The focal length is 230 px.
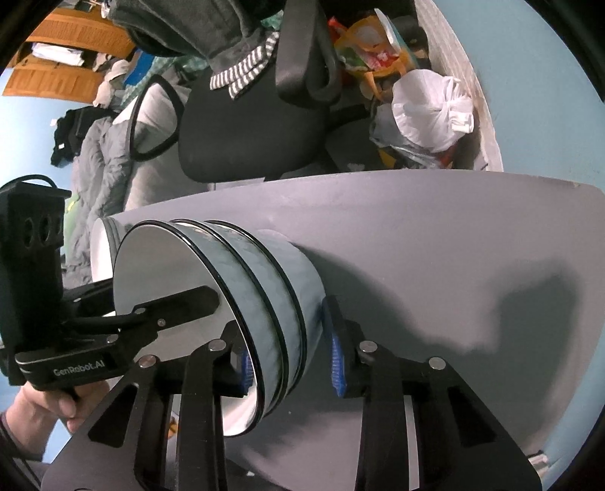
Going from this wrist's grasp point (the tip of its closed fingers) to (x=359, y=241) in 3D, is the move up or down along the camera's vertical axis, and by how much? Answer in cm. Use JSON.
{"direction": "up", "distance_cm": 3.9}

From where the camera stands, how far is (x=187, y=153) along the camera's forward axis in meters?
0.560

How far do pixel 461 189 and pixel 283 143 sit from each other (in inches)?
14.63

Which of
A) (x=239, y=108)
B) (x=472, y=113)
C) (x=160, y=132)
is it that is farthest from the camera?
(x=160, y=132)

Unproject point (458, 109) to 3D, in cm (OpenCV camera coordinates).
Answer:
(31.9, -26.3, 31.0)

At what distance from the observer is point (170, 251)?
0.410ft

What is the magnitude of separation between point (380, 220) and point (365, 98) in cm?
69.1

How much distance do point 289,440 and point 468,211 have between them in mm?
252

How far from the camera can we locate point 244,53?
1.370 ft

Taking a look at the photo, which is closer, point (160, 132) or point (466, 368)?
point (466, 368)

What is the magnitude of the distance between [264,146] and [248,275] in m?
0.411

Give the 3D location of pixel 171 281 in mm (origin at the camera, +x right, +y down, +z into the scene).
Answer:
(-80, 24, 137)

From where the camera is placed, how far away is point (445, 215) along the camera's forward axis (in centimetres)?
11.0

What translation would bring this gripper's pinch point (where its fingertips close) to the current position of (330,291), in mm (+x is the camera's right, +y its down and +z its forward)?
(22, -6, 19)

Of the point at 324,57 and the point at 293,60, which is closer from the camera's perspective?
the point at 293,60

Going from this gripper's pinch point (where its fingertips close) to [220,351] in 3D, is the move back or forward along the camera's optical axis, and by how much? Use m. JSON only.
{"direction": "back", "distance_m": 0.056}

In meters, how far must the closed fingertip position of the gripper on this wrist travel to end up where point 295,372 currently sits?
0.039

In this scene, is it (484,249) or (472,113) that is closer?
(484,249)

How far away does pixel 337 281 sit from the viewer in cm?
14.6

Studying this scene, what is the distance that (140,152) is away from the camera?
791mm

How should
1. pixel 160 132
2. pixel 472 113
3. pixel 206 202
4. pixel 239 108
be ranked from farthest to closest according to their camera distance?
pixel 160 132 → pixel 239 108 → pixel 472 113 → pixel 206 202

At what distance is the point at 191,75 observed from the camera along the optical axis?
1069mm

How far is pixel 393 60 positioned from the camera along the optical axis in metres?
0.415

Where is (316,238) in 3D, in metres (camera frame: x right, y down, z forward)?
(0.014, -0.005, 0.151)

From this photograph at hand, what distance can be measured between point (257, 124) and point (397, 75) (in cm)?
40.1

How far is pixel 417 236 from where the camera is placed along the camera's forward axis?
119 millimetres

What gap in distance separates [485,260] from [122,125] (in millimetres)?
1258
